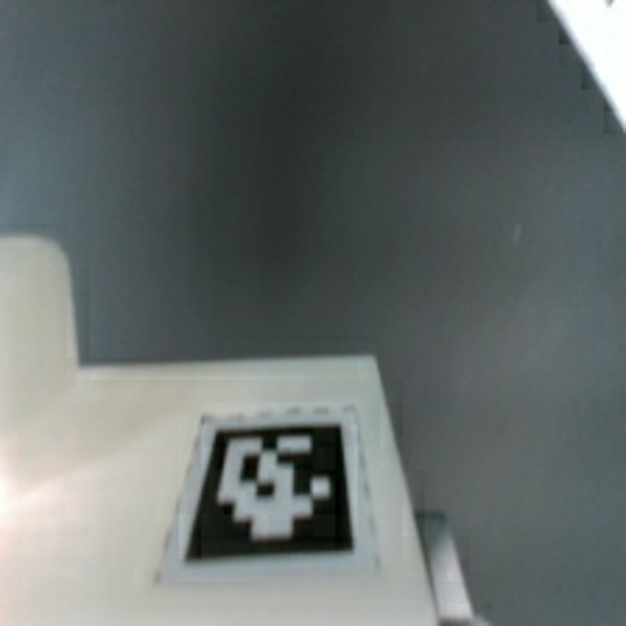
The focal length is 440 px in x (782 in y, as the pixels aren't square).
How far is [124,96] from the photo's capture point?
5.58 inches

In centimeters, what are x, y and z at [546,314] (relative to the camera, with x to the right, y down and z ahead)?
(8.3, 0.1, 16.1)

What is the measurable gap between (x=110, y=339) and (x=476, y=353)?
0.130 metres

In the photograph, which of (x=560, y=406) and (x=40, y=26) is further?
(x=560, y=406)

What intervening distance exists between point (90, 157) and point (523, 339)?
15.4cm

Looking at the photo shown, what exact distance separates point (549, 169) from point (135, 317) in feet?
0.478

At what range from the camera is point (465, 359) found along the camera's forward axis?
0.531 feet

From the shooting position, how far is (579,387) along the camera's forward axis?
0.544 feet

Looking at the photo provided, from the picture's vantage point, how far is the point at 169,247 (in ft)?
0.491

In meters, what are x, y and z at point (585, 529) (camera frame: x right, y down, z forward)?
(0.105, 0.049, 0.174)

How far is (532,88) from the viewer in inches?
5.86

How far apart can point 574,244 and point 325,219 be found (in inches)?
3.51

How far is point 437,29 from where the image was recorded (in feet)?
0.472

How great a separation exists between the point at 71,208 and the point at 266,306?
6.6cm

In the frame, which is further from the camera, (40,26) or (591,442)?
(591,442)

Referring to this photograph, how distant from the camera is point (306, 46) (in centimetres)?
14.3

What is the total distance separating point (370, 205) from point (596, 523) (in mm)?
116

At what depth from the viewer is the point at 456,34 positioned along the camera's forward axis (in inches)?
5.69

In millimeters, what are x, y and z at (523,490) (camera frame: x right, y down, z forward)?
(79, 39, 170)

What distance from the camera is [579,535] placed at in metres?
0.174
